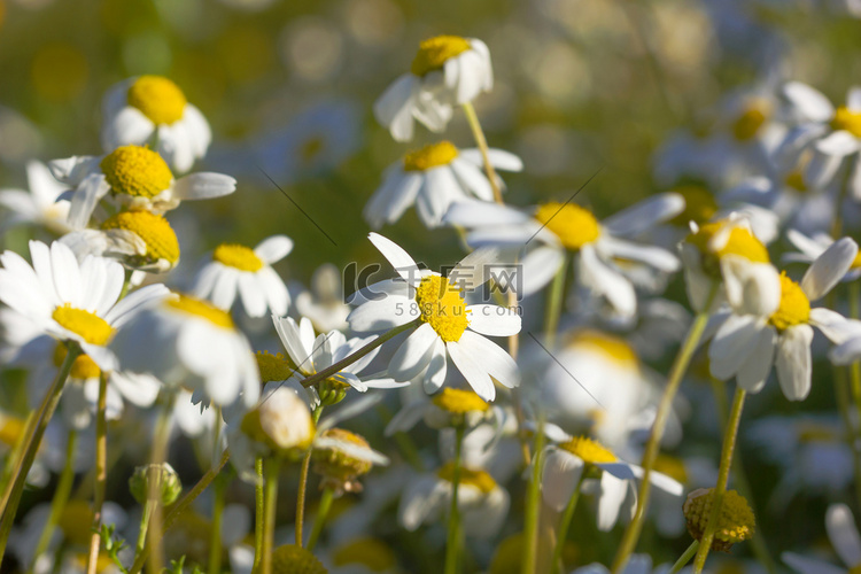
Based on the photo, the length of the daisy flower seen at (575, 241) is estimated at 1.3in.
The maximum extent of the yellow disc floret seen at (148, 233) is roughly 0.4in.
